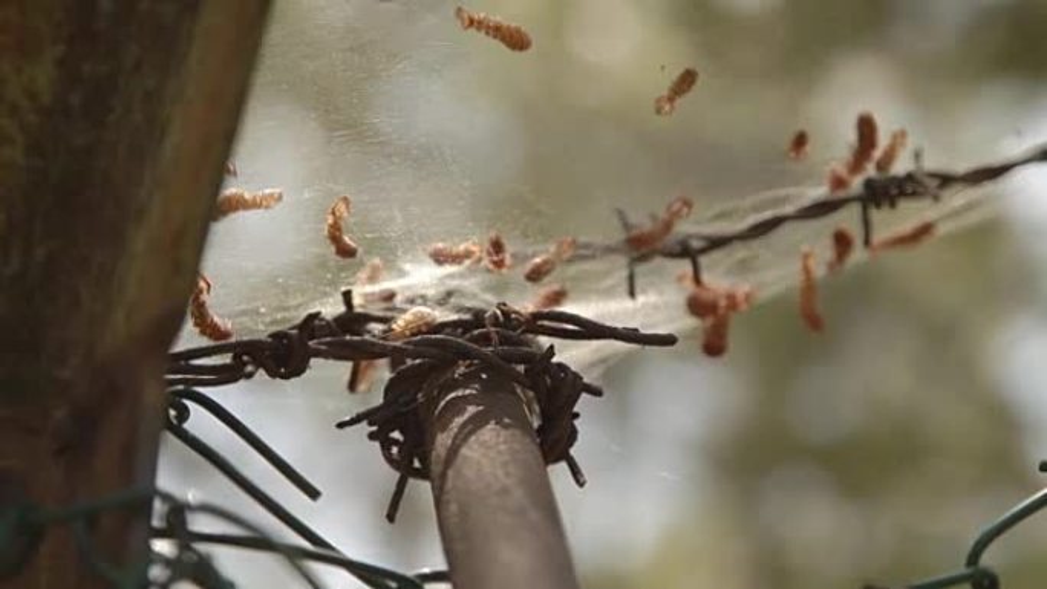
Prompt: How far is the orange caterpillar near (810, 292) from where the picture was taken?
[A] 0.66 m
[B] 0.25 m
[C] 0.41 m
Response: [A] 0.66 m

Prompt: How far is the surface at (369, 237) from where the picture was taken?
[A] 5.48 m
[B] 0.57 m
[C] 2.57 m
[D] 1.21 m
Response: [B] 0.57 m

Prompt: How far is the caterpillar crawling on web near (495, 29) from where the picture was taken?
[A] 0.33 m
[B] 0.11 m
[C] 0.19 m
[D] 0.58 m
Response: [D] 0.58 m

Prompt: How far is the surface at (655, 214) from where the picture was taken?
[A] 0.42 m
[B] 0.63 m
Response: [B] 0.63 m

